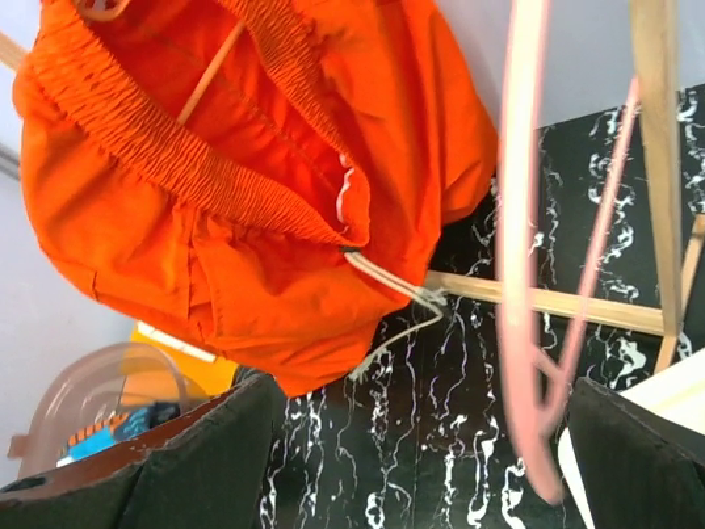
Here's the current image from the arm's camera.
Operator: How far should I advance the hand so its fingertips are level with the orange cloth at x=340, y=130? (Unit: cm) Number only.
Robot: 36.4
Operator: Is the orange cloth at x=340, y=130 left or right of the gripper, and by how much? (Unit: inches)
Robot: 2.9 left
